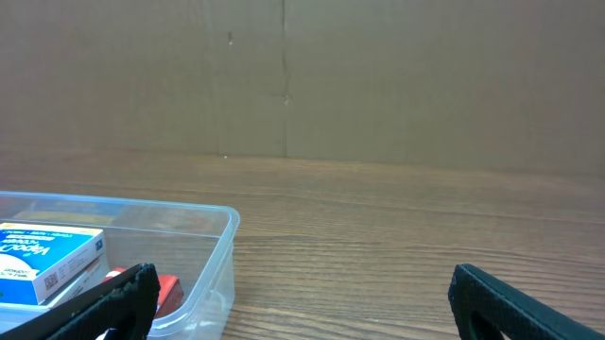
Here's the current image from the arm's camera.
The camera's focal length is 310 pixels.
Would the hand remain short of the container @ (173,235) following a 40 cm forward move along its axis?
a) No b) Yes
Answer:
a
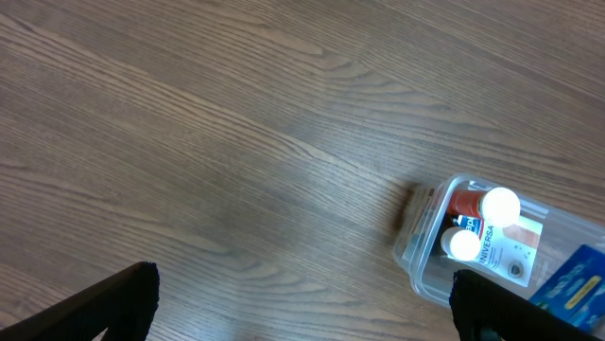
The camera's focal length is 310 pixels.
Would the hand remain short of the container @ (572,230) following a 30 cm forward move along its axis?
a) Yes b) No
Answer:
b
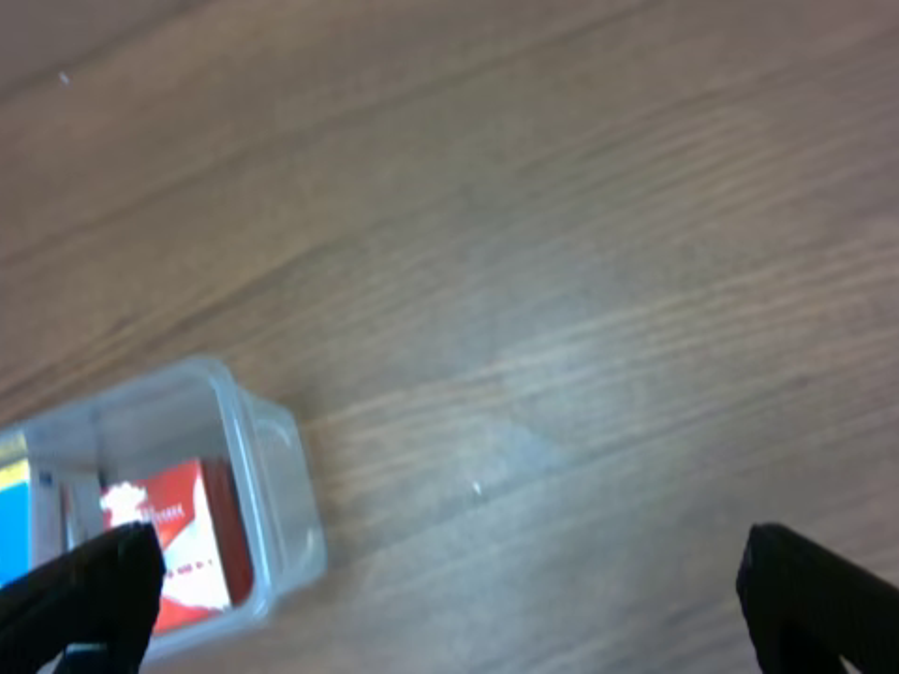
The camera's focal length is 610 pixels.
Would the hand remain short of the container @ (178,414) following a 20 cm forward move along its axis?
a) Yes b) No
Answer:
a
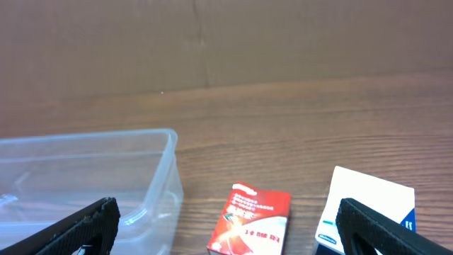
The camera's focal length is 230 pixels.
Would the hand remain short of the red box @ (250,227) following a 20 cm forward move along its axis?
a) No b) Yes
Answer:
a
